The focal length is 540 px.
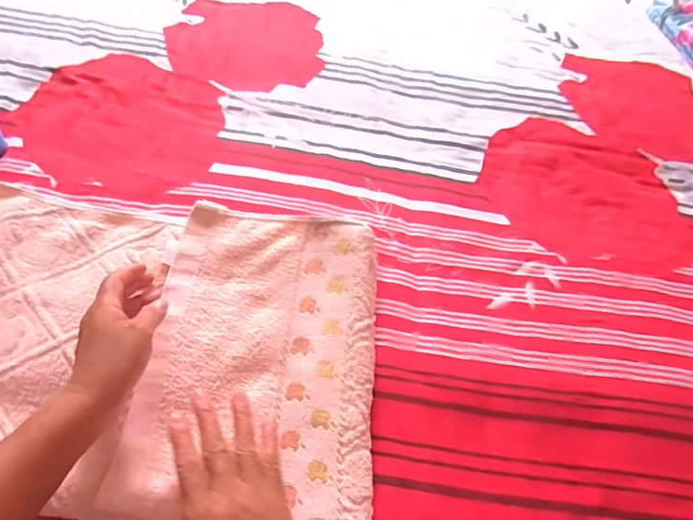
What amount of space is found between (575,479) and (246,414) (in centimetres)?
30.6

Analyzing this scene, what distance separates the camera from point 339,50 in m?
0.845

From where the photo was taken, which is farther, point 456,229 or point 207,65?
point 207,65

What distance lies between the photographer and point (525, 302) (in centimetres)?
62.9

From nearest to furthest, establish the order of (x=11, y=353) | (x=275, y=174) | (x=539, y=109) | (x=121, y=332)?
(x=121, y=332) < (x=11, y=353) < (x=275, y=174) < (x=539, y=109)

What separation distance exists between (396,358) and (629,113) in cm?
60.0

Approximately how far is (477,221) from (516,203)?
0.066 m

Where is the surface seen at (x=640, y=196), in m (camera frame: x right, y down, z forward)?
(0.379, -0.081, 0.781)

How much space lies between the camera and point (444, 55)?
0.892m

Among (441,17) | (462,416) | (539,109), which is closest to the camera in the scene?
(462,416)

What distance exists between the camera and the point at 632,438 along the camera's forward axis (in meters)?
0.529

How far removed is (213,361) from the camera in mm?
477

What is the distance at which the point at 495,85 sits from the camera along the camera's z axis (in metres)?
0.875

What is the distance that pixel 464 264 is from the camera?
65.1cm

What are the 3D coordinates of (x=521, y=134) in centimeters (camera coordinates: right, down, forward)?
(23.7, -17.3, 81.1)

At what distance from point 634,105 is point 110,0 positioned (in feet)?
2.728

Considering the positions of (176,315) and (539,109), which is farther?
(539,109)

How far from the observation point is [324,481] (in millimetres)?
435

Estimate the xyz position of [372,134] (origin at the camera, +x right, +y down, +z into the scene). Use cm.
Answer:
(3.0, -17.0, 76.3)

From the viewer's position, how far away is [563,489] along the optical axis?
505 millimetres

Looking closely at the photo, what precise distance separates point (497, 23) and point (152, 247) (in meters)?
0.745

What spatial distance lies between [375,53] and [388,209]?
30.9 centimetres

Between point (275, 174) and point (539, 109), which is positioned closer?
point (275, 174)
